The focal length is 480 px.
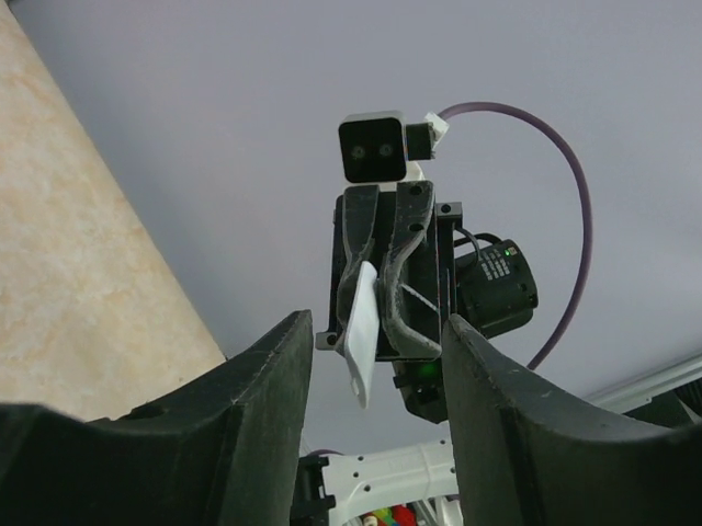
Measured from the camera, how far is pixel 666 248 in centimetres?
74.6

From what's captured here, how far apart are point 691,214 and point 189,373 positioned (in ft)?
2.65

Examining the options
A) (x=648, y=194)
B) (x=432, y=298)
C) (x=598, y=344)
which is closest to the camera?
(x=432, y=298)

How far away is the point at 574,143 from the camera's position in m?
0.72

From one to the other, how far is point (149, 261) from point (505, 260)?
1.802 feet

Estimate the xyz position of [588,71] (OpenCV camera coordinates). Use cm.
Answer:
(35.5, -28.6, 68.6)

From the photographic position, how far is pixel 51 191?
58.1 cm

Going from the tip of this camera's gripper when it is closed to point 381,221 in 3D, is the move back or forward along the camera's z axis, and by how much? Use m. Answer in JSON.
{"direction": "forward", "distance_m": 0.119}

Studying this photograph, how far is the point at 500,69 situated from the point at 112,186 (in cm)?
59.9

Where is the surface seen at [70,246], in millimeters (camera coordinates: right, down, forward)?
(-330, -20, 571)

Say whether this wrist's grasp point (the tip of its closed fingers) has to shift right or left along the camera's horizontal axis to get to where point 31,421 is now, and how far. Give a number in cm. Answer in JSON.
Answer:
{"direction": "left", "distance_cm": 2.9}

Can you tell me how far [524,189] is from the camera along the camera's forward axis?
739 mm

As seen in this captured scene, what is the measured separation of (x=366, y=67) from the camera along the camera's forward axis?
0.71 m

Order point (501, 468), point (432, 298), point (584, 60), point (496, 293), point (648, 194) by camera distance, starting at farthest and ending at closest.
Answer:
point (648, 194) > point (584, 60) > point (496, 293) > point (432, 298) > point (501, 468)

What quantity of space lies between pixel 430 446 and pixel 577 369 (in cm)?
41.1

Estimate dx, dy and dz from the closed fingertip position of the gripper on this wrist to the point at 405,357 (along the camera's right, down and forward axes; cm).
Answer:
(2.0, 2.7, 8.2)

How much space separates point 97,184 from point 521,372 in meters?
0.70

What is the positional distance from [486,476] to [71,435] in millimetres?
78

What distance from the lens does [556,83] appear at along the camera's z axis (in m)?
0.69

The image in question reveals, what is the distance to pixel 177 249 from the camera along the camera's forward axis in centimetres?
81.1

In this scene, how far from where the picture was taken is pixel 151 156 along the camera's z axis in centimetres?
77.5

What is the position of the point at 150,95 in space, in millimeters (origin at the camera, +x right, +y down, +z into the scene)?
(-312, -261, 751)

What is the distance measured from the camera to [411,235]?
245mm

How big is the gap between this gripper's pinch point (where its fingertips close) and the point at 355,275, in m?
0.06

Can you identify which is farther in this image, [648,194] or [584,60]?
[648,194]

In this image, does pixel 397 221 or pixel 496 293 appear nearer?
pixel 397 221
